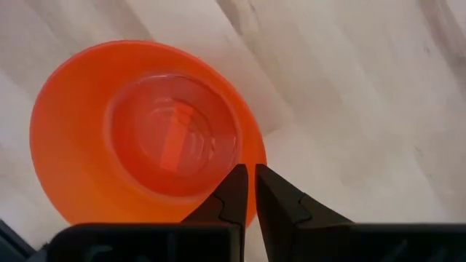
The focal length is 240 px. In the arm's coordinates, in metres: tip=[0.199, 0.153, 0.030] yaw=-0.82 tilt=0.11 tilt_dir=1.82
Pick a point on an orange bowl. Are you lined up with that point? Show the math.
Orange bowl: at (145, 161)
Where the gripper would land: (254, 140)
Gap right in the image ≈ -0.072 m
Gap up in the image ≈ -0.016 m
Image right, in the arm's axes = (cos(yaw), sin(yaw)) = (cos(-0.82), sin(-0.82)) = (0.682, -0.731)
Image up, in the arm's axes = (-sin(yaw), cos(yaw)) = (0.731, 0.682)
Move = gap right × image right + gap up × image up = -0.072 × (0.682, -0.731) + (-0.016) × (0.731, 0.682) = (-0.061, 0.042) m
Goal = tip + move = (0.199, 0.153) + (-0.061, 0.042) = (0.138, 0.195) m
Length of the move = √((-0.061)² + 0.042²) = 0.074 m
Lined up (within 0.02 m)? 0.074 ≥ 0.02, so no
